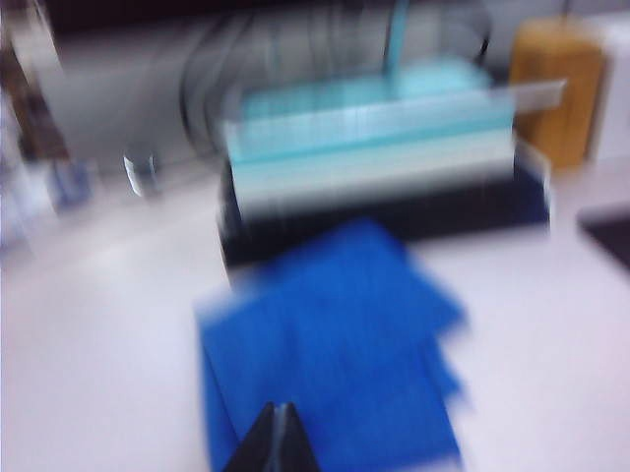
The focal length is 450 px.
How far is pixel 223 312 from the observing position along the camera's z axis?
359 millimetres

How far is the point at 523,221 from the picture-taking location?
1.310 ft

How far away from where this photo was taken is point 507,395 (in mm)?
278

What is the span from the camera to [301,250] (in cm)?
39.9

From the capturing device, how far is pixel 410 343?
0.31 metres

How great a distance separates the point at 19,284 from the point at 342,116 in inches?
14.52

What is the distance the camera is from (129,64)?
1.835 feet

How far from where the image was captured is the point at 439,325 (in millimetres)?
317

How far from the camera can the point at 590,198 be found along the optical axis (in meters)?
0.46

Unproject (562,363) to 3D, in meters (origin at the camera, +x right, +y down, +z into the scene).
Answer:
(0.157, 0.084, 0.293)

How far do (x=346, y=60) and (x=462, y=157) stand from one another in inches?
8.87

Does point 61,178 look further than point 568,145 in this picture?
Yes

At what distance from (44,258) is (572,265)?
1.744 ft

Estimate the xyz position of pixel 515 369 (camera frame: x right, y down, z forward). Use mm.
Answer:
(127, 88, 294)

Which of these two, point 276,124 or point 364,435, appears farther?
point 276,124

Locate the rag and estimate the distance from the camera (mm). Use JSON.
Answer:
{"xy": [331, 343], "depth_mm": 315}

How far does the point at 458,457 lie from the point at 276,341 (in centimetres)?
13.9

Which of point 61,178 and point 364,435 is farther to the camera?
point 61,178
